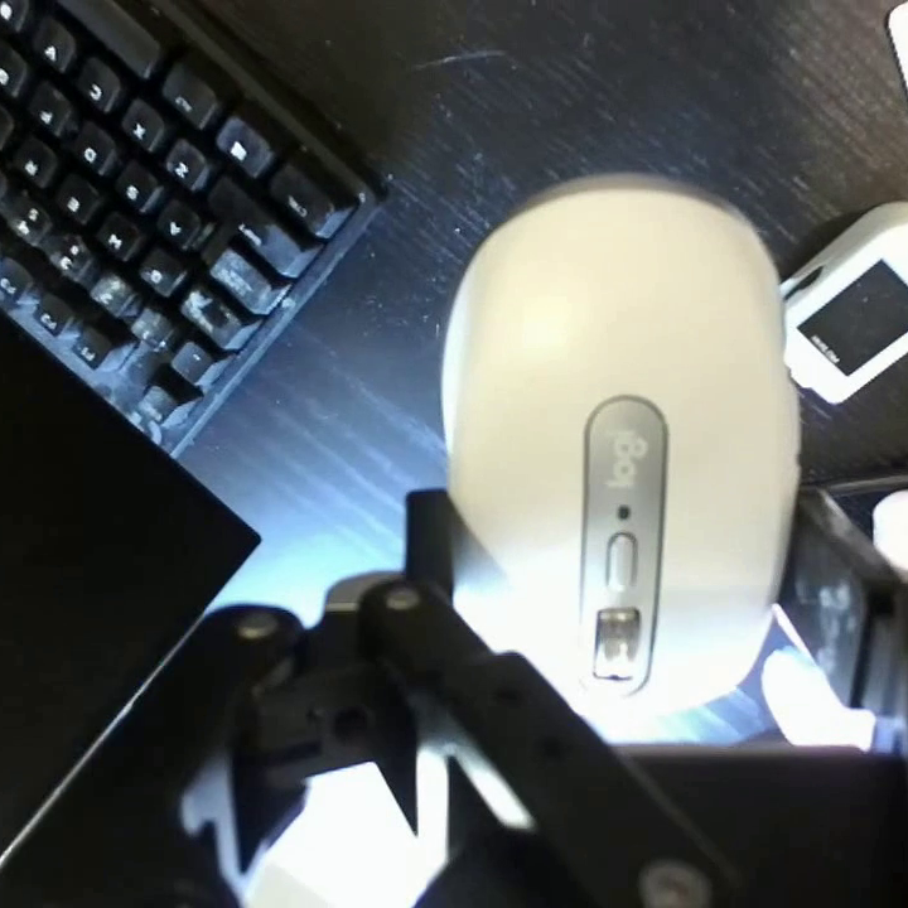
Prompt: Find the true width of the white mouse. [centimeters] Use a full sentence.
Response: A gripper closing on the white mouse needs an opening of about 5.8 centimetres.

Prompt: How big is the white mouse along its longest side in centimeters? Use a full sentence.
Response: In the real world, the longest dimension of the white mouse is about 9.0 centimetres.

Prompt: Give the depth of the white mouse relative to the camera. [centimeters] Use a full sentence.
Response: The distance between the lens and the white mouse is 14.4 centimetres.

